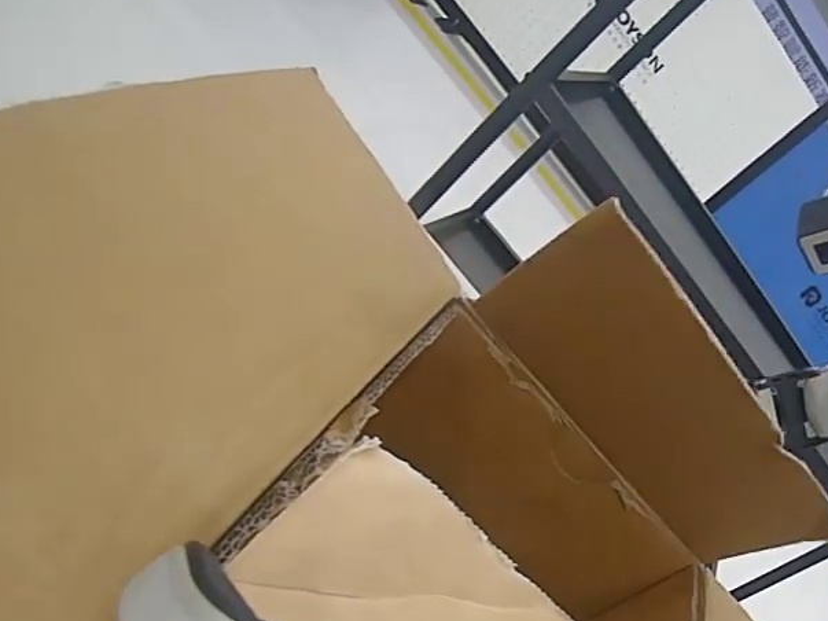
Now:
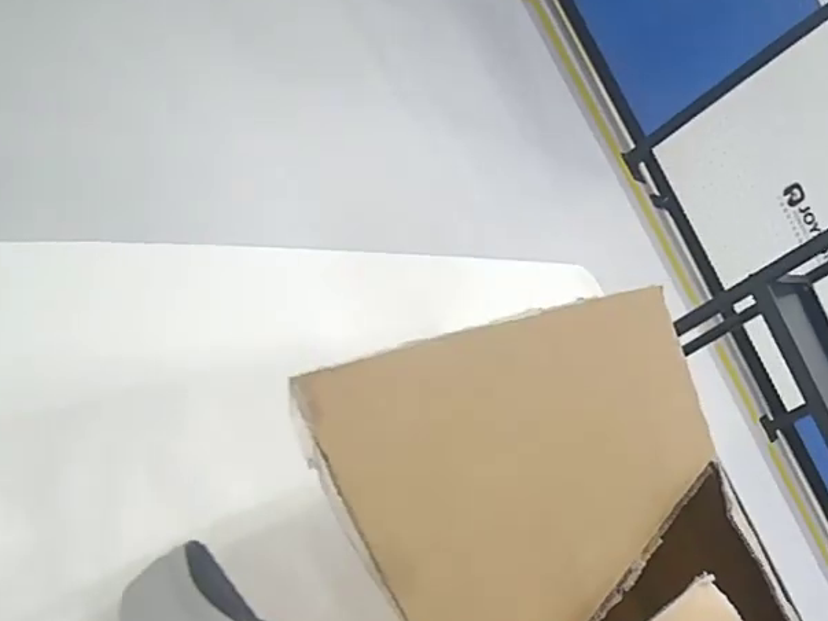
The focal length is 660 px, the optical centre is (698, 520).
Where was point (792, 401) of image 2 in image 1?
hidden
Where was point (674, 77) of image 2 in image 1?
out of view
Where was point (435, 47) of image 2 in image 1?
out of view
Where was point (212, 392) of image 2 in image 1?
out of view
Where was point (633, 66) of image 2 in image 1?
out of view
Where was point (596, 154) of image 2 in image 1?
out of view
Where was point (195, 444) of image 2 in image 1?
out of view
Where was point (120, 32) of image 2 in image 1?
out of view
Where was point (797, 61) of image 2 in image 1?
out of view
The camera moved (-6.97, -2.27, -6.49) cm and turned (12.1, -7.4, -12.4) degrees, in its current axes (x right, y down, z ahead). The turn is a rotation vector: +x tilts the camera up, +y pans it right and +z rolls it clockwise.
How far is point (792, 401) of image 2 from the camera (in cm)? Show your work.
Match in image 1: hidden, so can't triangulate
Estimated depth ≈ 320.2 cm
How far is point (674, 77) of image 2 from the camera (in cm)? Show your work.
Match in image 1: out of view, so can't triangulate
Estimated depth ≈ 281.3 cm
